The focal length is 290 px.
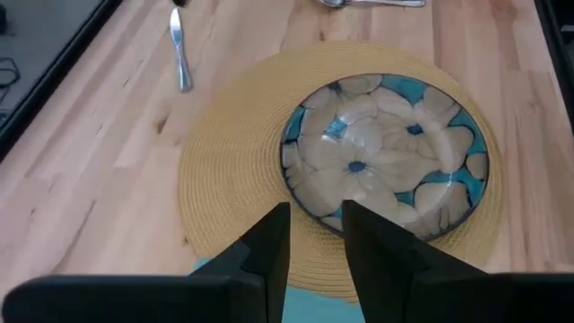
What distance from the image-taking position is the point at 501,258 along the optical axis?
26.9 cm

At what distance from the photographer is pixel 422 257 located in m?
0.064

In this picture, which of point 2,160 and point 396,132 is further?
point 2,160

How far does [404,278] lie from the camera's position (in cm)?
5.9

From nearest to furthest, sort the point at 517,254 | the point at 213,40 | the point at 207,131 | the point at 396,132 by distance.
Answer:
the point at 517,254
the point at 396,132
the point at 207,131
the point at 213,40

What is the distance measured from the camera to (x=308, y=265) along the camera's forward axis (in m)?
0.287

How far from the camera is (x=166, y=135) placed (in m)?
0.398

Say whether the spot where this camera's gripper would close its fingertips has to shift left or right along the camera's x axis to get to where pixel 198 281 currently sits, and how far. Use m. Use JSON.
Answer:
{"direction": "left", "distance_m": 0.021}

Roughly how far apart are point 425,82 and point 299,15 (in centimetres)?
25.4

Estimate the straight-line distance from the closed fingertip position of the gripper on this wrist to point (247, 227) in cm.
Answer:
21.8

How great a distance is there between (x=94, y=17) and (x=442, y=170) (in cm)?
65.4

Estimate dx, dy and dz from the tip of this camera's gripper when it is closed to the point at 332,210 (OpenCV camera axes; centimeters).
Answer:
(3.3, 2.7, 18.5)

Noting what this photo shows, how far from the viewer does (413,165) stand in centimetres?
31.3

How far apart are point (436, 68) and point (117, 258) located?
461 mm

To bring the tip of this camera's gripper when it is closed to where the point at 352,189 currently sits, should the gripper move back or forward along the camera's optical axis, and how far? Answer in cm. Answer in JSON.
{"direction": "forward", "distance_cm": 19.9}

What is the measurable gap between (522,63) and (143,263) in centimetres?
52.9

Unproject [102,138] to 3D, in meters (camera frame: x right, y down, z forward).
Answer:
(-0.268, -0.038, 0.413)

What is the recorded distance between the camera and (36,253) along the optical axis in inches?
13.37

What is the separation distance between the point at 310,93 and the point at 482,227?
0.825ft

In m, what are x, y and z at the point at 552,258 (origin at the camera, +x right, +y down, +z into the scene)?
(0.241, 0.086, 0.264)

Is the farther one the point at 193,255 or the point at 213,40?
the point at 213,40

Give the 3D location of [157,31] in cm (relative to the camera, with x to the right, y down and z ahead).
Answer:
(-23.8, -24.0, 52.0)

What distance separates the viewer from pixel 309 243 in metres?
0.297

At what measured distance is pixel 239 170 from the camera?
0.351 m

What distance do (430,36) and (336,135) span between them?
0.231 metres

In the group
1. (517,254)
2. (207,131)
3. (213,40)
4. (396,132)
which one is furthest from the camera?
(213,40)
